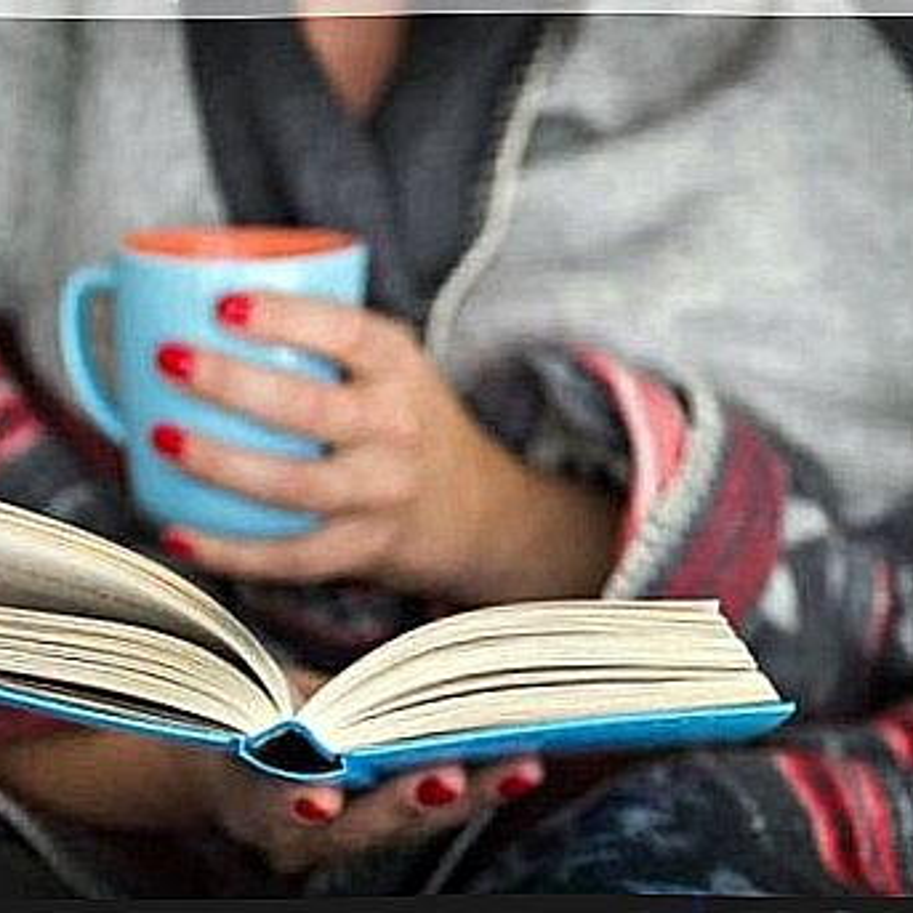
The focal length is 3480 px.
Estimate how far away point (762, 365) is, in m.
1.104
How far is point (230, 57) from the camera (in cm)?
109.3
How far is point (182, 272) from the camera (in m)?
1.073
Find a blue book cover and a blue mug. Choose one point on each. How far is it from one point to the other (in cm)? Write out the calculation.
Blue book cover: pixel (240, 696), depth: about 99.3 cm
Blue mug: pixel (187, 315), depth: about 107.7 cm
Gap across the image: about 11.4 cm
Depth gap = 107.7 - 99.3 = 8.4 cm
Straight-line distance = sqrt(gap across the image^2 + depth gap^2) = sqrt(11.4^2 + 8.4^2) = 14.2 cm
